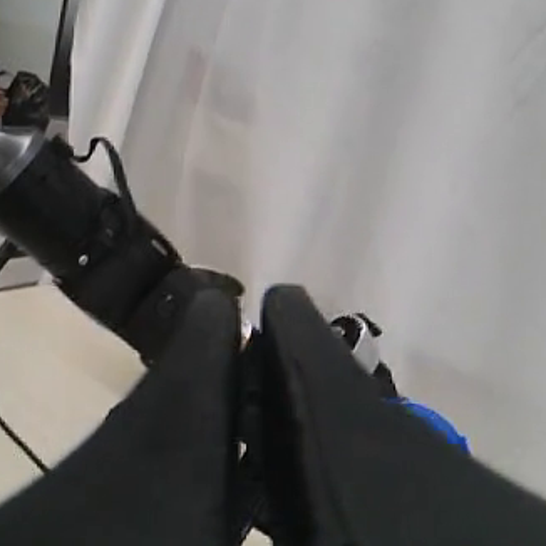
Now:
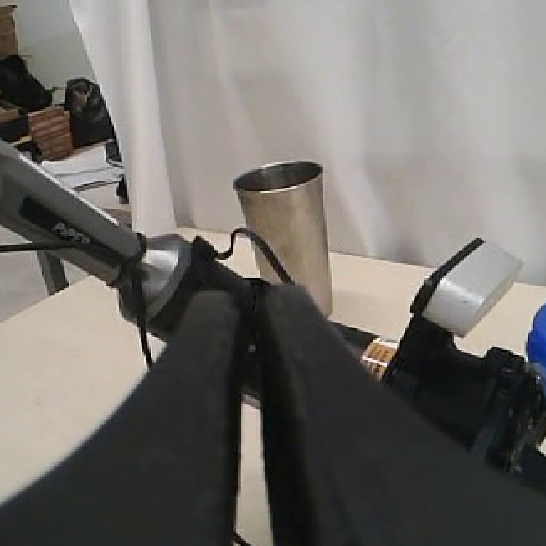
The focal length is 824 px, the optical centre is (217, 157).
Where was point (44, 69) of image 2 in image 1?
[0, 51]
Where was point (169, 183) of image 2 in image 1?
hidden
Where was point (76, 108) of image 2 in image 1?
[16, 98]
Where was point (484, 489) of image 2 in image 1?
on the gripper
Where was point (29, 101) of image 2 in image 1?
out of view
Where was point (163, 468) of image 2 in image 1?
on the gripper
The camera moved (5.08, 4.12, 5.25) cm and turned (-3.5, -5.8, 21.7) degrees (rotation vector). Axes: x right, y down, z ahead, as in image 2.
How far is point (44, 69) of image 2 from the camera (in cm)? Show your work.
Match in image 1: (0, 51)
Lens distortion: small
Corrected for the turn = (0, 51) rotated by (3.5, 5.8, -21.7) degrees = (52, 75)
Disparity in x = 52 - 44 = 8 px, too small to triangulate
Depth ~ 572.4 cm
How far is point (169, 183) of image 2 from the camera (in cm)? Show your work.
Match in image 1: hidden, so can't triangulate
Depth ~ 113.5 cm
